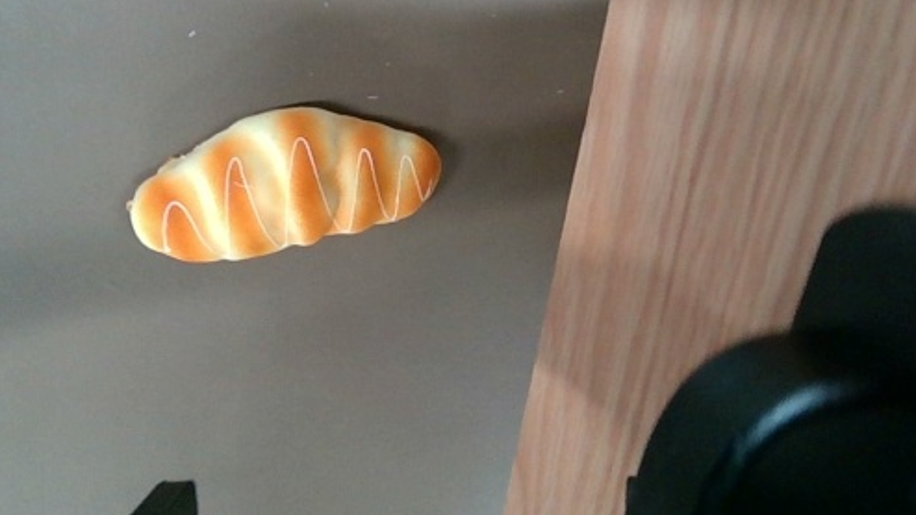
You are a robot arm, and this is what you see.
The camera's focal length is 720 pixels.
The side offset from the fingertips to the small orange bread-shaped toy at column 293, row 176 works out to 56 millimetres to the left.
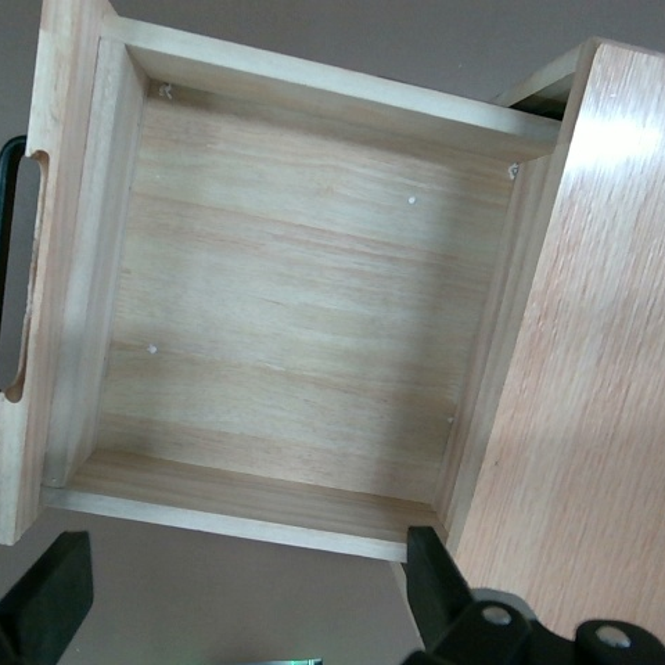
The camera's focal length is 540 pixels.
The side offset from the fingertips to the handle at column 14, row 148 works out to 141 millimetres to the left.
